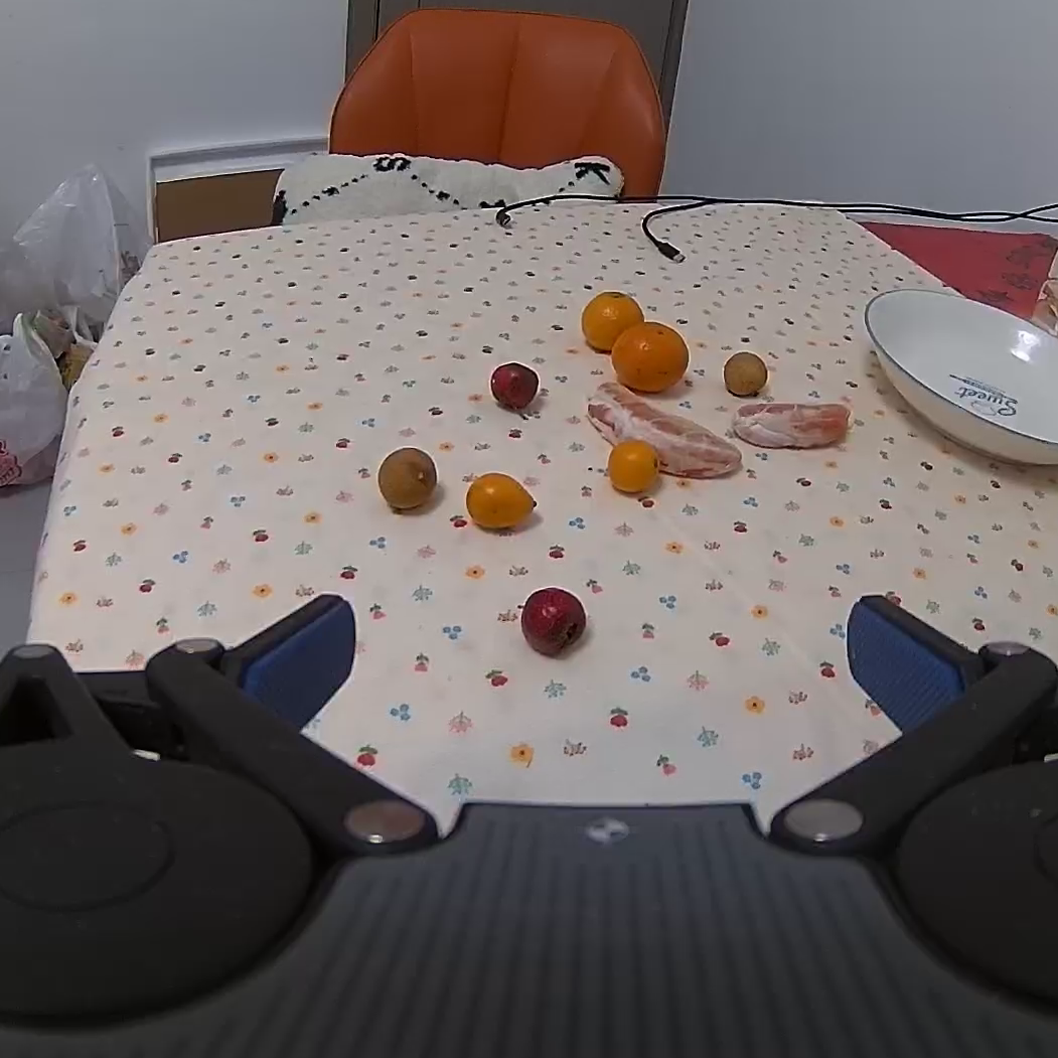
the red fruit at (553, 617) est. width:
0.024 meters.
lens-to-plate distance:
0.508 meters.
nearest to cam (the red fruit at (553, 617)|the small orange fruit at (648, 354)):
The red fruit.
